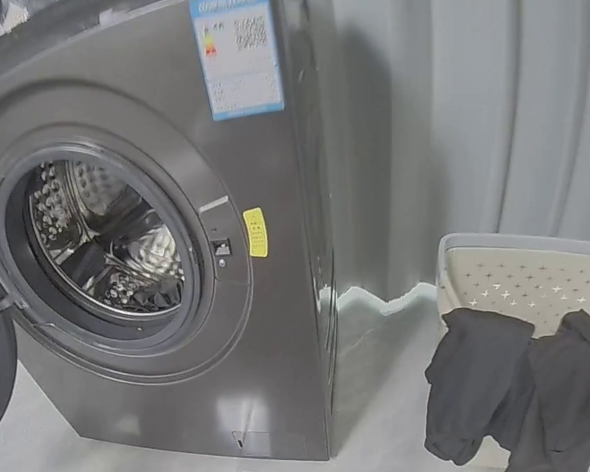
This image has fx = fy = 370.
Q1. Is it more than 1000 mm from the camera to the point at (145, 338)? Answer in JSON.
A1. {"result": false}

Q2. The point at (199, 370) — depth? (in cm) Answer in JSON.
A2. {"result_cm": 51.4}

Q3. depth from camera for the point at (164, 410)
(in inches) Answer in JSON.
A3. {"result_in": 22.5}

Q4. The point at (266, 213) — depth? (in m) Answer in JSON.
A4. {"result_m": 0.389}

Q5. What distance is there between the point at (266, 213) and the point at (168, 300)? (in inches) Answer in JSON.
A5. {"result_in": 14.7}

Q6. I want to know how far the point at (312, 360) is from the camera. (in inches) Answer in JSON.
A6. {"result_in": 18.7}

